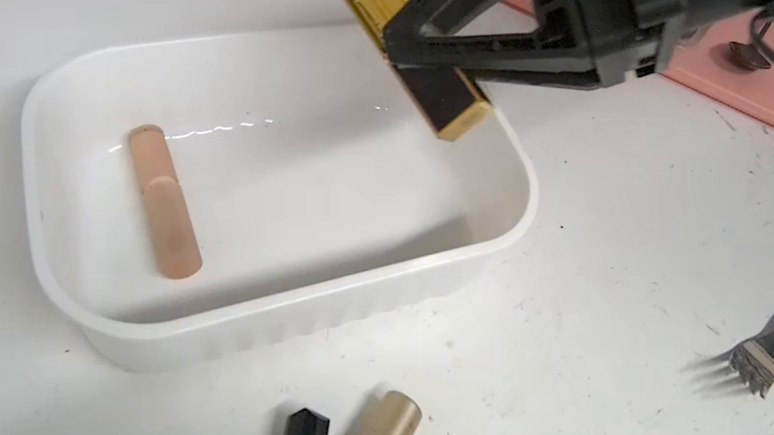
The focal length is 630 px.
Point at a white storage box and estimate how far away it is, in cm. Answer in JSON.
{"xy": [347, 214], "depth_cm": 37.9}
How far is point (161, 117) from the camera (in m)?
0.38
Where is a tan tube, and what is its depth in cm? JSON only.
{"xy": [165, 205], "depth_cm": 33.9}
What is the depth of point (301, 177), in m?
0.39
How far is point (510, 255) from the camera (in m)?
0.39
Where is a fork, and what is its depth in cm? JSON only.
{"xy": [753, 358], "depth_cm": 36.7}
